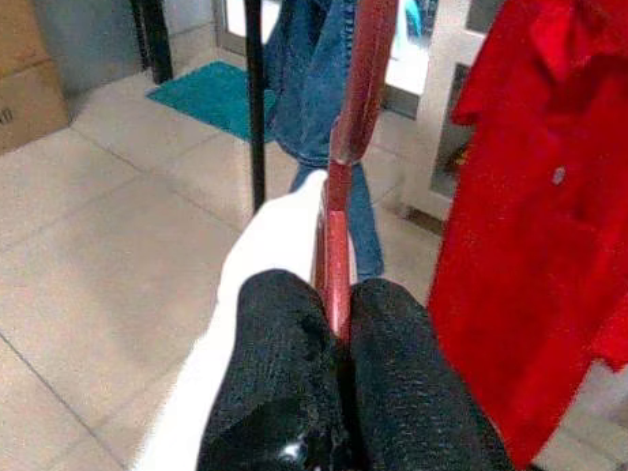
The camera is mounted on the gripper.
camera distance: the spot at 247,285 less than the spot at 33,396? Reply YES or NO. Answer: YES
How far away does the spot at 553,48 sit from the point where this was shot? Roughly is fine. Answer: 49 centimeters, roughly.
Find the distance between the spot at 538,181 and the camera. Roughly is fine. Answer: Looks like 52 centimeters.
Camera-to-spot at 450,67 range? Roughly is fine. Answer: I'd estimate 102 centimeters.
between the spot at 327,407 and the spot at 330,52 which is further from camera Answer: It would be the spot at 330,52.
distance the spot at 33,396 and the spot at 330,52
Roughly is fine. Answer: Around 79 centimeters.
